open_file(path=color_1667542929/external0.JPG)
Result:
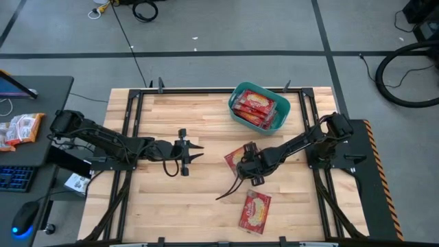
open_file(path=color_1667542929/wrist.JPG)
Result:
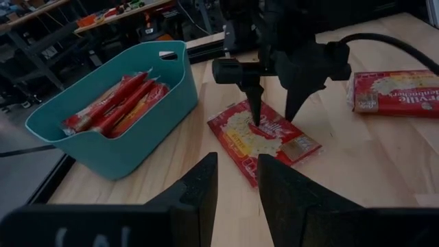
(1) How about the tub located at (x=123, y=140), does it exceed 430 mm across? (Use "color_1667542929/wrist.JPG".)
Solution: No.
